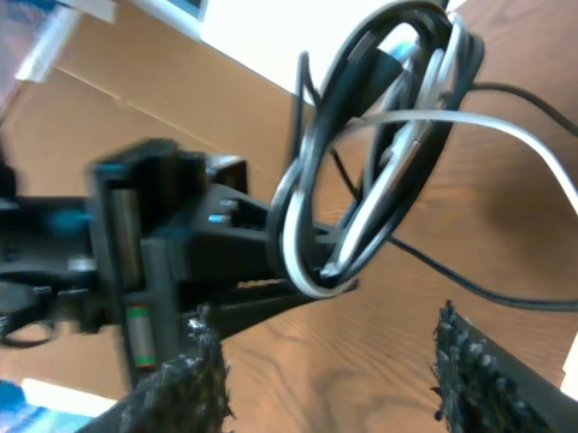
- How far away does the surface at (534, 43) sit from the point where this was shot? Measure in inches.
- About 14.1in.
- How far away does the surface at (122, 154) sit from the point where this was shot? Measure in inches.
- About 6.0in.
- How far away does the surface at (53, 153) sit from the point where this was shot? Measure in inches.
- About 32.9in.
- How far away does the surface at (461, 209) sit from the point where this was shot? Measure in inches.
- About 13.8in.
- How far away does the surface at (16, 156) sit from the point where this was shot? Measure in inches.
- About 32.2in.
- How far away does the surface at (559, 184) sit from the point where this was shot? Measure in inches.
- About 10.5in.
